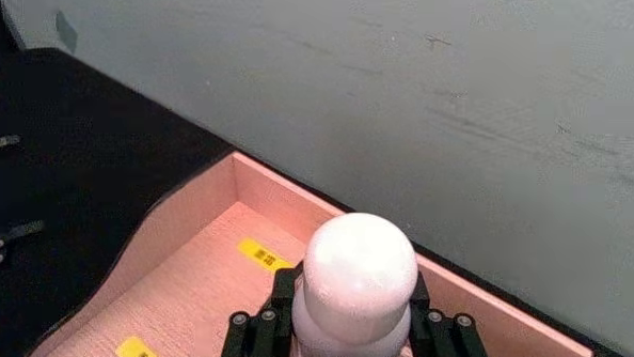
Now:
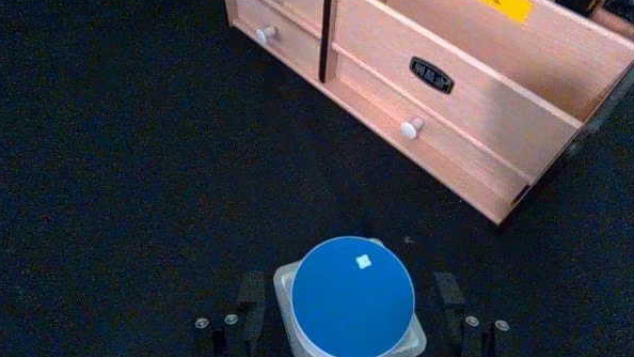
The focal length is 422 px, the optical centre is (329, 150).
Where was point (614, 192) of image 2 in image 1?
out of view
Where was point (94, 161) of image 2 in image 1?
out of view
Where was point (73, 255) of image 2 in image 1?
out of view
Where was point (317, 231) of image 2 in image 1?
out of view
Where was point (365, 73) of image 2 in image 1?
out of view
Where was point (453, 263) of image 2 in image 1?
out of view
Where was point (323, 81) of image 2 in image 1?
out of view
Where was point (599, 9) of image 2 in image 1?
out of view
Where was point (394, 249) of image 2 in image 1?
out of view
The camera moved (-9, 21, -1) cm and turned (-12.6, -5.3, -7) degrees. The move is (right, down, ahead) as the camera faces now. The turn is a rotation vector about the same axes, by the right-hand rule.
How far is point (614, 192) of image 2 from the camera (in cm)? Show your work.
In image 1: out of view, so can't triangulate
Depth: about 28.7 cm
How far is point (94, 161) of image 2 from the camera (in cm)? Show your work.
In image 1: out of view, so can't triangulate
Depth: about 27.8 cm
